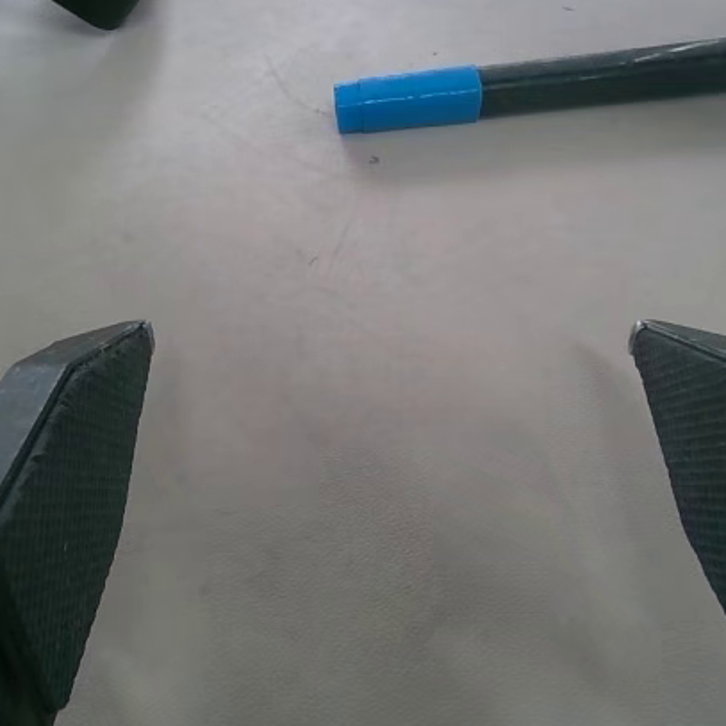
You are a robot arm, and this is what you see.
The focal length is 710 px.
Prompt: Estimate how far from the lens the blue cap seen at (407,100) is. Answer in mm. Answer in a sentence.
Response: It's 155mm away.

Prompt: What does the blue cap seen at (407,100) measure lengthwise? Answer in mm. Tell me briefly.
Response: close to 32mm

Prompt: What's the grasp width for the blue cap seen at (407,100)? Answer in mm. Answer in a sentence.
Response: That'd be about 12mm.

